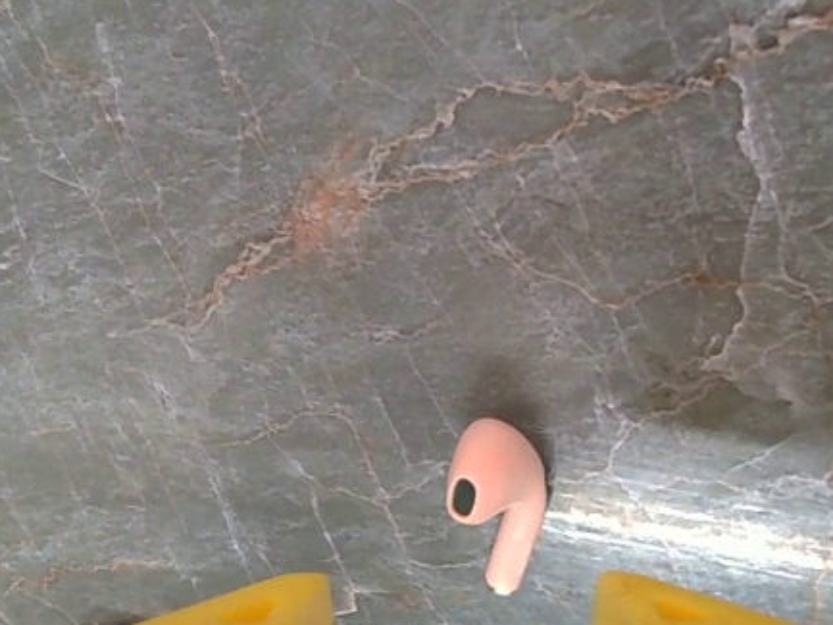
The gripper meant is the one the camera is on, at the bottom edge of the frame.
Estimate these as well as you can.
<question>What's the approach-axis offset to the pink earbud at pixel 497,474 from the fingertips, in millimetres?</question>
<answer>~20 millimetres</answer>
